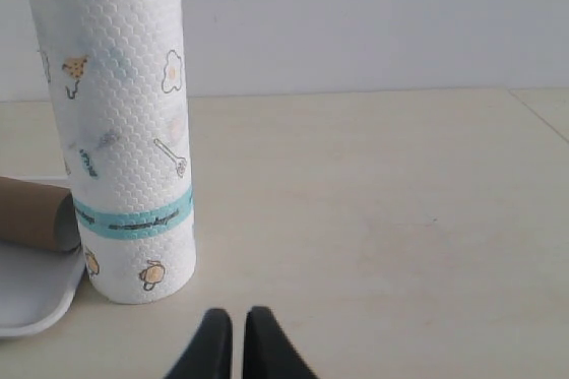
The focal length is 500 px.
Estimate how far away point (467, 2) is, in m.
0.616
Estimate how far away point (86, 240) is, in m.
0.353
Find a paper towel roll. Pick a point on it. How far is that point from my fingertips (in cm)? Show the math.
Where the fingertips would meet: pixel (239, 342), depth ≈ 12.0 cm
Paper towel roll: pixel (109, 40), depth ≈ 26.3 cm
Ahead = object depth − fingertip depth = 26.3 − 12.0 = 14.3 cm
Right of the fingertips ≈ -6.9 cm
Down from the fingertips ≈ -12.1 cm
Total distance = √(ahead² + right² + down²) = √(14.3² + (-6.9)² + (-12.1)²) = 20.0 cm
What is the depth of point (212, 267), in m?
0.401
